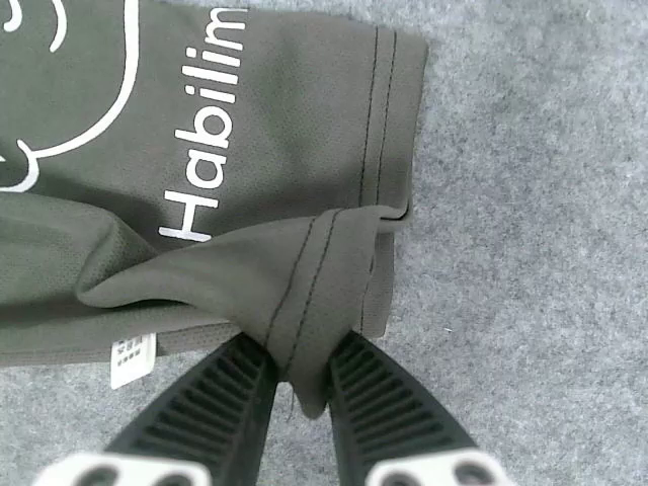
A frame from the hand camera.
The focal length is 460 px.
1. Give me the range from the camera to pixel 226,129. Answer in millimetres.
Roughly 178 millimetres.
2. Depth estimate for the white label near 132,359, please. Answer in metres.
It's about 0.151 metres away.
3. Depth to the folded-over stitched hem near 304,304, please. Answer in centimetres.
11.6 centimetres.
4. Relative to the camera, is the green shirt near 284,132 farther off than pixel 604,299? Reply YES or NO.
NO.
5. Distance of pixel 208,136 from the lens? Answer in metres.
Estimated at 0.178 metres.
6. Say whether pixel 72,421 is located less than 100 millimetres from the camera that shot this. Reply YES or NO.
NO.
